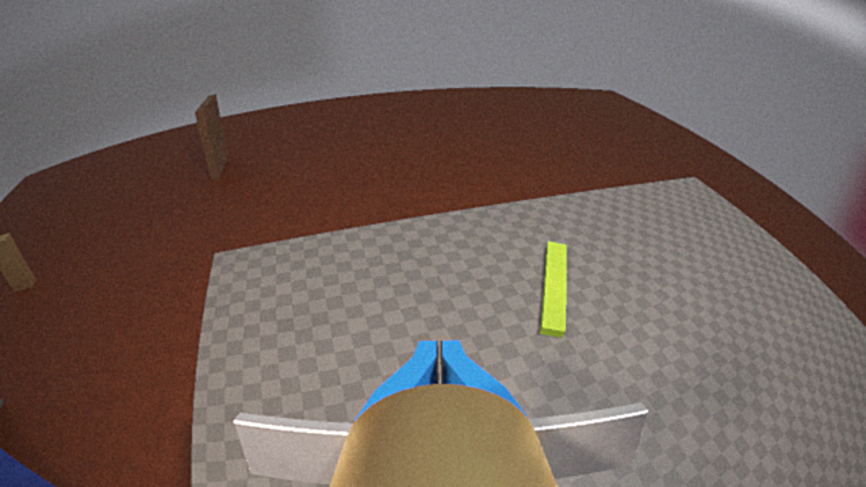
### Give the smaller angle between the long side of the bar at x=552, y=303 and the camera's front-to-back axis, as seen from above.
15°

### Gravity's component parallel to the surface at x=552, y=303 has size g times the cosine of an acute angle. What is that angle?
89°

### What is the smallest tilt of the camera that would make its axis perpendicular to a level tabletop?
52°

